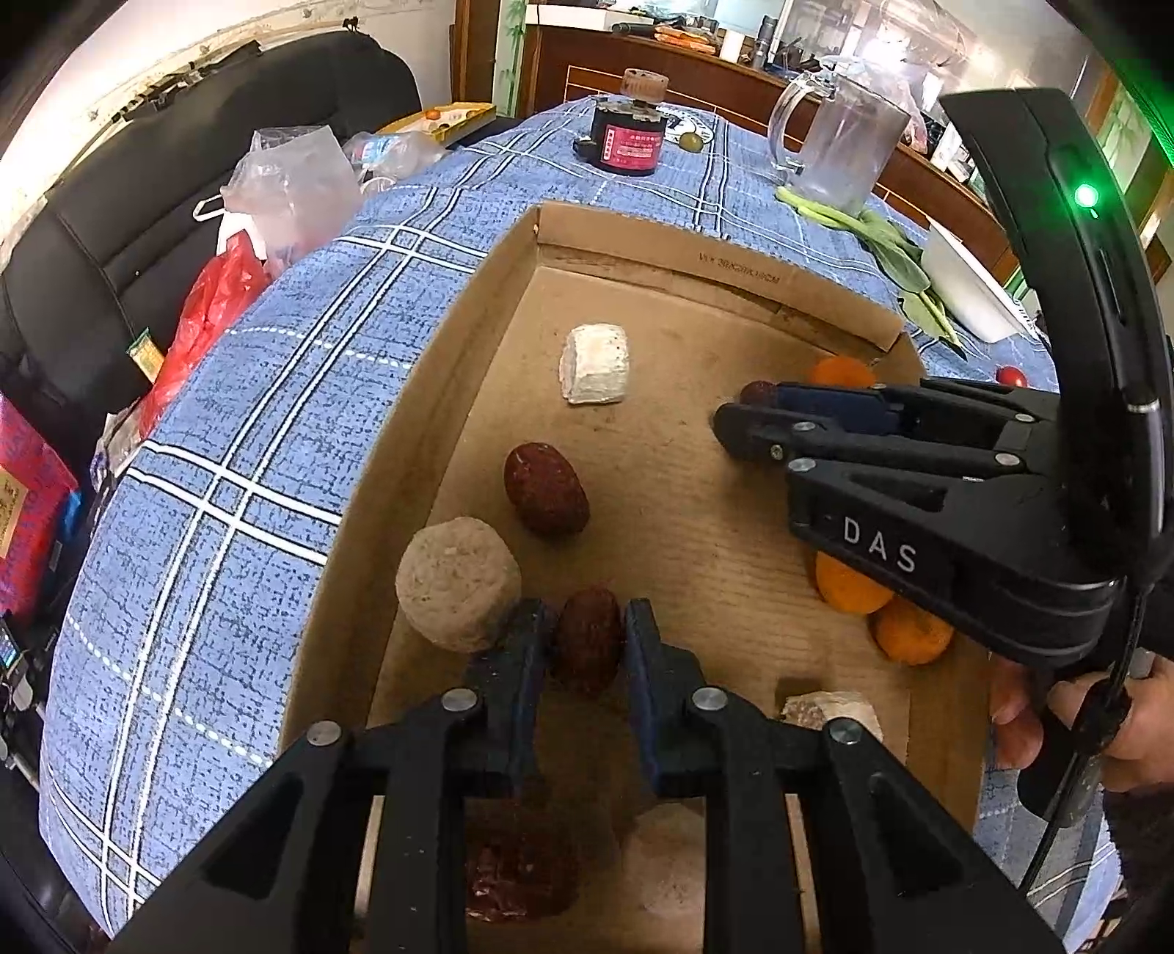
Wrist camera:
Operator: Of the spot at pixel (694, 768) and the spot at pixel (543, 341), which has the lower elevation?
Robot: The spot at pixel (543, 341).
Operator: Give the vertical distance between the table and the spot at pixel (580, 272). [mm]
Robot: 0 mm.
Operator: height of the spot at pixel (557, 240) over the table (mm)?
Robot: 16 mm.
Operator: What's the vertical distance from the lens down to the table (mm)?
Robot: 139 mm.
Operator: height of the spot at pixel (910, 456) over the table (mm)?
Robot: 80 mm.
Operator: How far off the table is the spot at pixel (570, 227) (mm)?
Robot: 25 mm.
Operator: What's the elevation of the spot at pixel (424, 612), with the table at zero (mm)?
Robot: 31 mm.
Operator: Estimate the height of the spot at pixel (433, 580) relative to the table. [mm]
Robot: 32 mm.
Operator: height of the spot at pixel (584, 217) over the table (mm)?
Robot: 31 mm.
